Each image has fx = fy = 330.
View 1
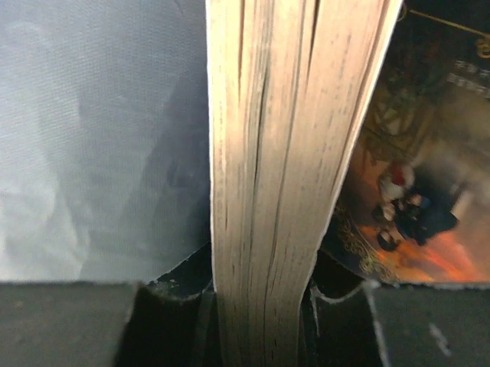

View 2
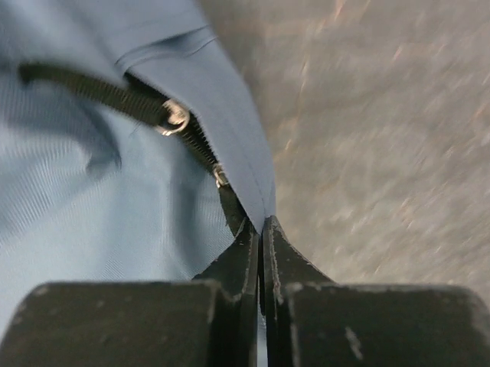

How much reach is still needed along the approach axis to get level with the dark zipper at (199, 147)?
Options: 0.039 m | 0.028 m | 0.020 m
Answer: 0.039 m
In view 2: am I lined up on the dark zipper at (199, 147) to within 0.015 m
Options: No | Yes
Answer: No
